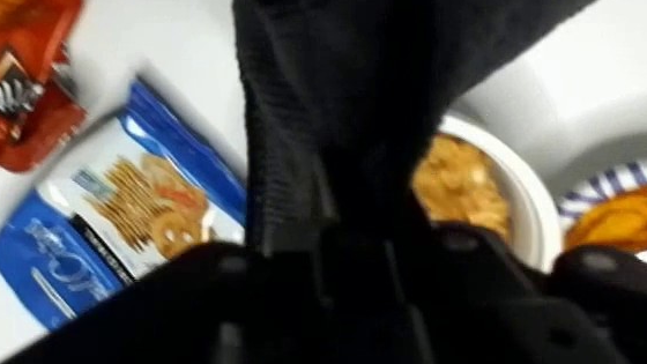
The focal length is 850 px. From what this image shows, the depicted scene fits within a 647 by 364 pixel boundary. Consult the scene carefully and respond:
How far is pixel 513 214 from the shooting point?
0.478 meters

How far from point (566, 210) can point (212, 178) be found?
196 mm

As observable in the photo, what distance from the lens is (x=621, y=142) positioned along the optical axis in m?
0.481

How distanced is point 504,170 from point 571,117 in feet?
0.191

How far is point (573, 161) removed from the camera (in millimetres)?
490

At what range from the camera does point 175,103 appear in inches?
20.13

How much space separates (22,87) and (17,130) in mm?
27

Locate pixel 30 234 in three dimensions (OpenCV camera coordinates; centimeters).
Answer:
(-19.2, 3.5, 54.1)

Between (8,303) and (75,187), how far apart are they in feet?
0.480

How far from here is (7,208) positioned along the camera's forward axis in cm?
56.8

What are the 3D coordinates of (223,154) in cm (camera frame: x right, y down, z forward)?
(-6.2, -1.7, 52.2)

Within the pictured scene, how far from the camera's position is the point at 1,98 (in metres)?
0.498

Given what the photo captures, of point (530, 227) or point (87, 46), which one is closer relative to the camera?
point (530, 227)

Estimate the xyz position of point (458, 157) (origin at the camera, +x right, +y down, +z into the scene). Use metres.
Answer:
(0.069, -0.014, 0.464)

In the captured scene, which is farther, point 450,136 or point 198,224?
point 198,224

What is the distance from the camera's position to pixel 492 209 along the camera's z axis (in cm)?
47.5

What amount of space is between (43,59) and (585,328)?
428 millimetres

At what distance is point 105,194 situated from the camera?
52.0 centimetres

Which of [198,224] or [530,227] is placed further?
[198,224]

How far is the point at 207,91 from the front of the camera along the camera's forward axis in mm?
505

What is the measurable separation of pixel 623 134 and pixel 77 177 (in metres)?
0.314
